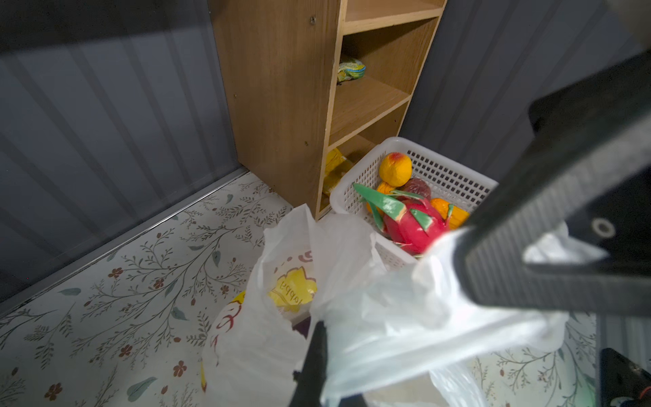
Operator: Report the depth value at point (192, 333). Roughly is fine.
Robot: 34 cm
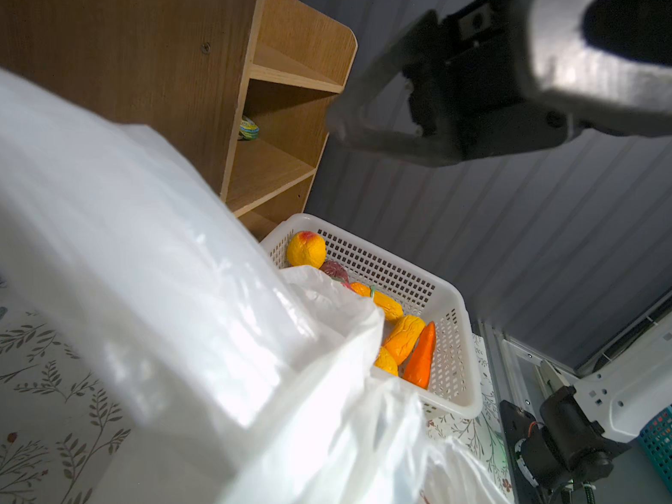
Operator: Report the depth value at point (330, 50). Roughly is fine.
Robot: 51 cm
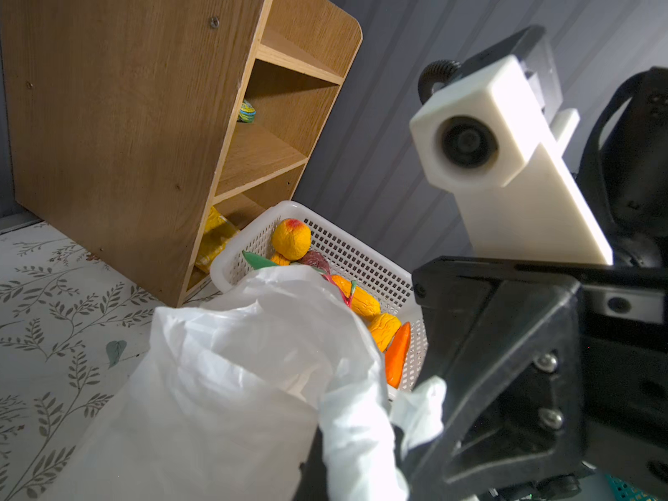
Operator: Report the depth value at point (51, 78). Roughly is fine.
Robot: 30 cm
